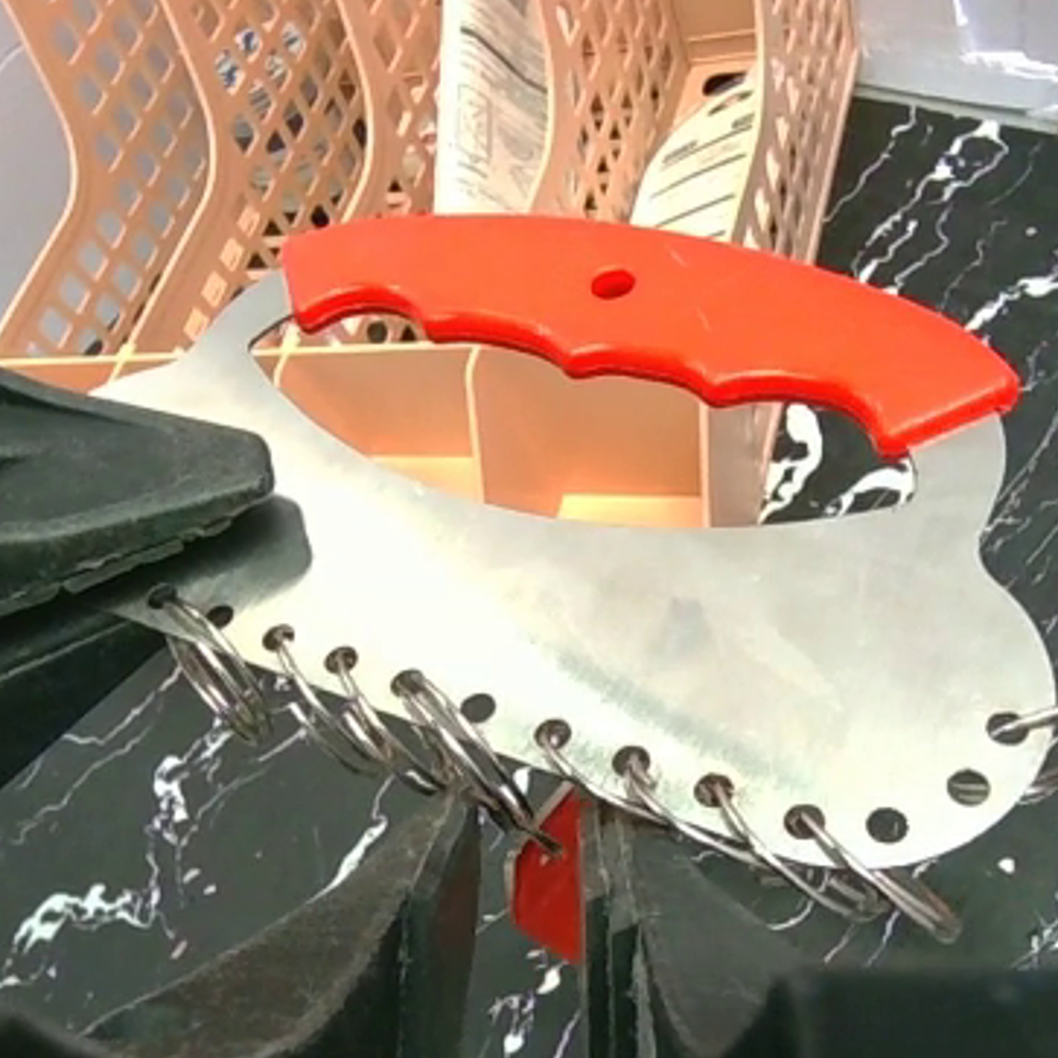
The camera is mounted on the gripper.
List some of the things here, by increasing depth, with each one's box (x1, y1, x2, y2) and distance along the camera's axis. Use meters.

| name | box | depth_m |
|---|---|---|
| metal key ring | [697, 775, 871, 924] | 0.137 |
| metal key ring | [393, 670, 563, 857] | 0.144 |

